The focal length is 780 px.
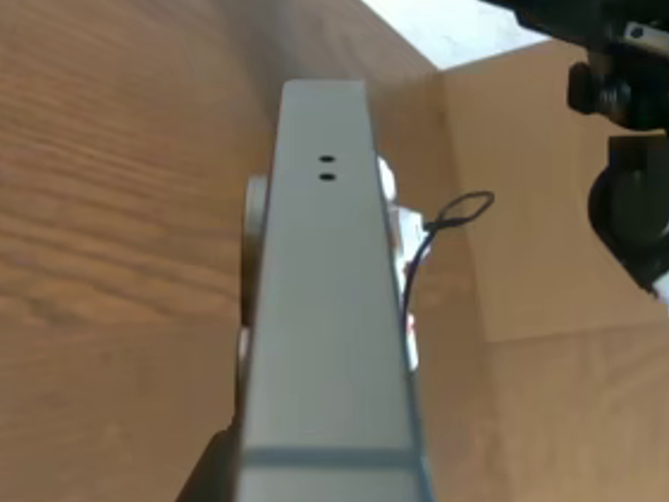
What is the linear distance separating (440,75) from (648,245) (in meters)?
0.823

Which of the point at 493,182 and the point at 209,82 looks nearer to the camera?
the point at 209,82

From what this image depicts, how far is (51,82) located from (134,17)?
10.0 centimetres

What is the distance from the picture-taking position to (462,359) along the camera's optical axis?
3.328 ft

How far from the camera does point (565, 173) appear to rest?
1088mm

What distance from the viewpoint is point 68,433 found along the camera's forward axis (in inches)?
14.40

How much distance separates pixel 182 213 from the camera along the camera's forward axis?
483 mm

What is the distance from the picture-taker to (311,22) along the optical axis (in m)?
0.744

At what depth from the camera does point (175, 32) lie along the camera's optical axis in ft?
1.672

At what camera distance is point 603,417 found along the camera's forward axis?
3.454 ft

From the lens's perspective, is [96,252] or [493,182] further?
[493,182]

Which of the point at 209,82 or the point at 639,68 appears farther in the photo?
the point at 209,82

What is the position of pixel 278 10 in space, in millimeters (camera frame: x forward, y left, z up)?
(675, 50, 213)

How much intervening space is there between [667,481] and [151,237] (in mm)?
825

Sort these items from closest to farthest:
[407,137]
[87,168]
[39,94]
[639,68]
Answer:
[639,68] → [39,94] → [87,168] → [407,137]

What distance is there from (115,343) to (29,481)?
0.283 feet

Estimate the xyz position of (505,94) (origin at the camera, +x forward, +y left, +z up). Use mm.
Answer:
(1134, -251, 231)

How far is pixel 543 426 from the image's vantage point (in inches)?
42.99

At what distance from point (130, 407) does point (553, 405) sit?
800 mm

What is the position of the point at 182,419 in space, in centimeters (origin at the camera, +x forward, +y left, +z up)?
(44.9, 8.7, -9.5)

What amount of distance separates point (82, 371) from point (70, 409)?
0.066 ft

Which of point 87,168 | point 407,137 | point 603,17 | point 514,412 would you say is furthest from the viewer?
point 514,412

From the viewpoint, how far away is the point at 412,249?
0.737 metres
